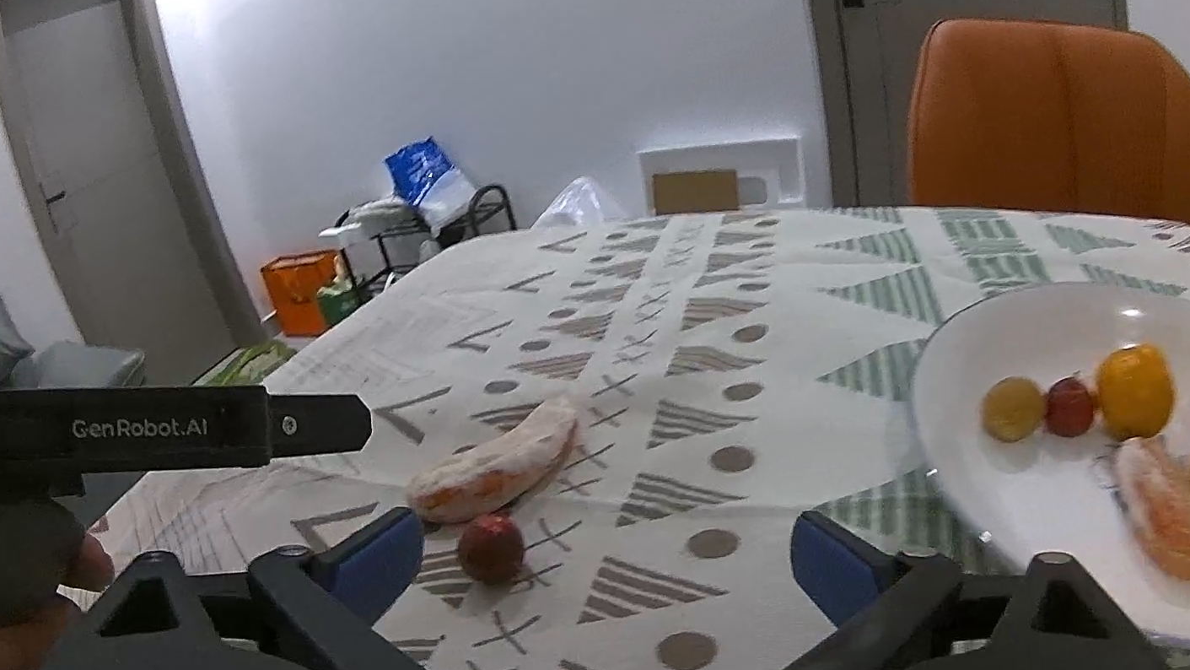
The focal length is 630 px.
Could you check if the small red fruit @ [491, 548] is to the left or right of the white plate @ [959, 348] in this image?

left

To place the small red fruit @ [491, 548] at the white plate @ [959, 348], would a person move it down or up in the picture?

up

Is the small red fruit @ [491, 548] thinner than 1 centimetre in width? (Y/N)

N

